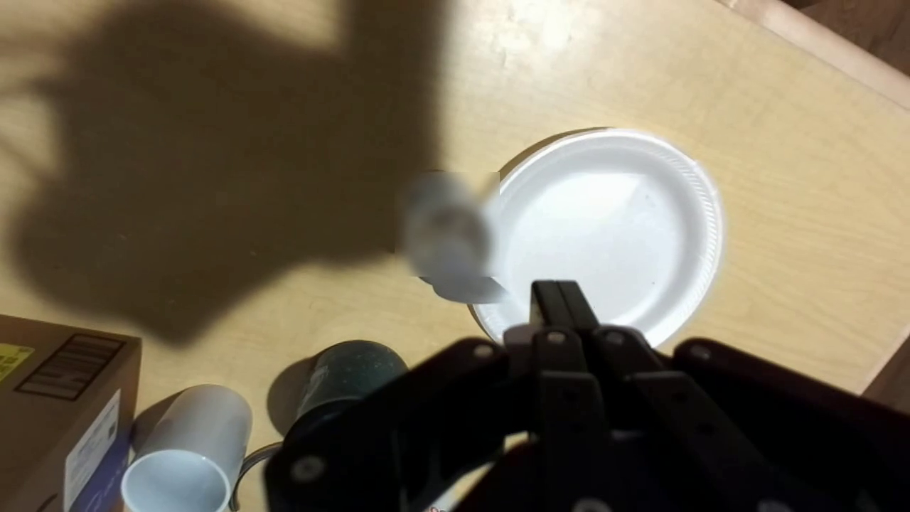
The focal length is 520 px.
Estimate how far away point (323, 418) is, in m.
0.374
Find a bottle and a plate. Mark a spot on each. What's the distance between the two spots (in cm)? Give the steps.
Bottle: pixel (447, 231), depth ≈ 31.9 cm
Plate: pixel (603, 235), depth ≈ 44.4 cm
Gap across the image ≈ 13.1 cm
Depth gap = 44.4 - 31.9 = 12.5 cm
Straight-line distance = √(gap across the image² + depth gap²) = √(13.1² + 12.5²) = 18.1 cm
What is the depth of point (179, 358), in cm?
44.3
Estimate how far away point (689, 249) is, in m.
0.453
